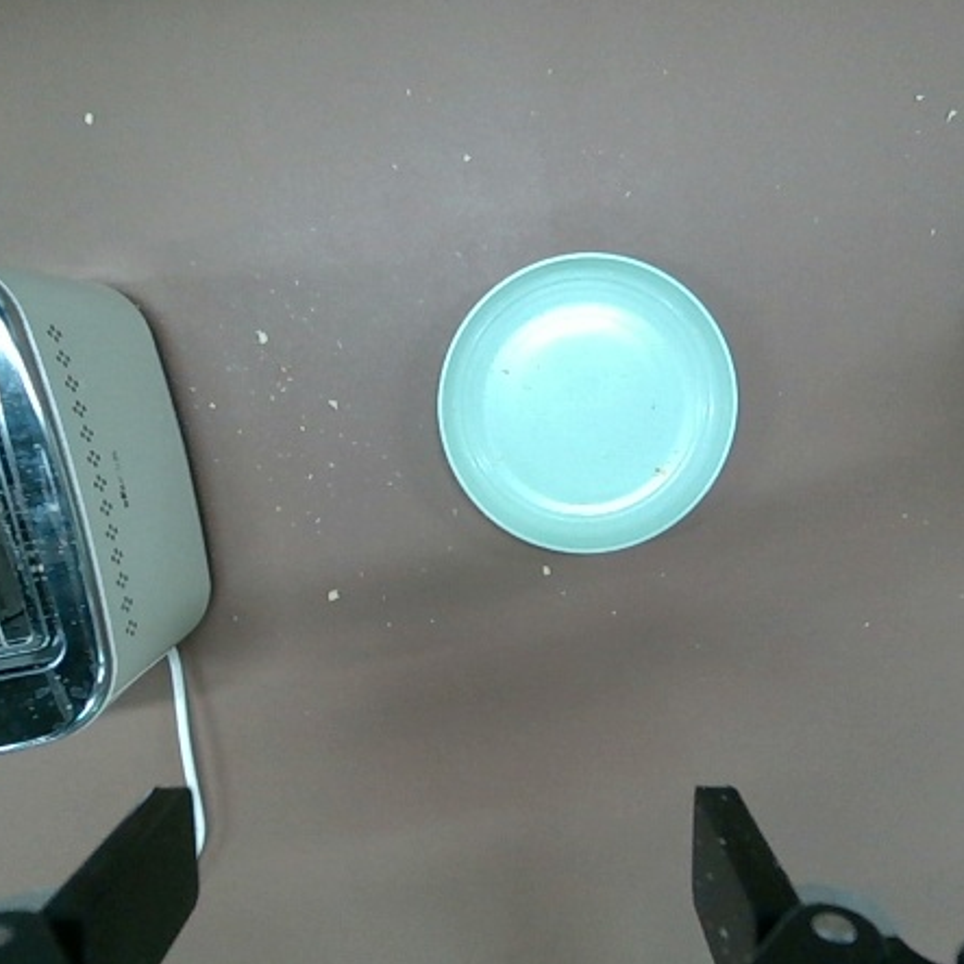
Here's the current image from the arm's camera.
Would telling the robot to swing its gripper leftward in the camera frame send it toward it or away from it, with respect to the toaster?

toward it

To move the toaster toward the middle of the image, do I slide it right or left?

right

